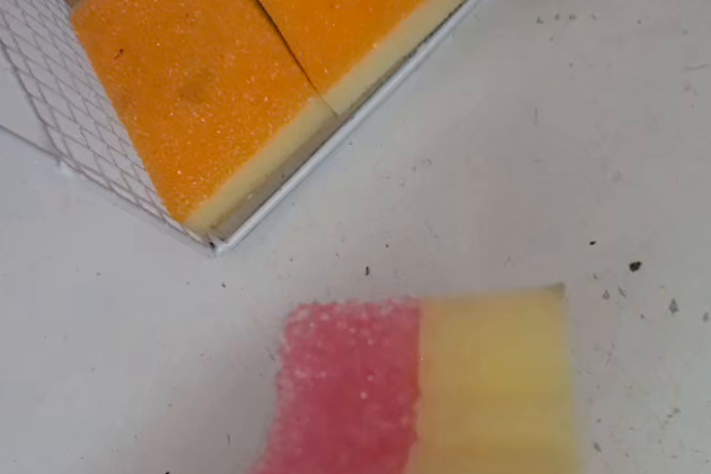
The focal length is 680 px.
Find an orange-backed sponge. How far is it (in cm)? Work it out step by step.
Location: (214, 97)
Edges: (119, 116), (266, 19)
Span in the image = √((266 - 119)² + (116 - 19)²) = 176 px
Physical span ≈ 6.8 cm
Distance = focal length × physical span / span in the image = 680 × 6.8 / 176 = 26.3 cm
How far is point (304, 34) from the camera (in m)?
0.240
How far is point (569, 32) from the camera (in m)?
0.239
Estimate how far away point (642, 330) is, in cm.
21.2
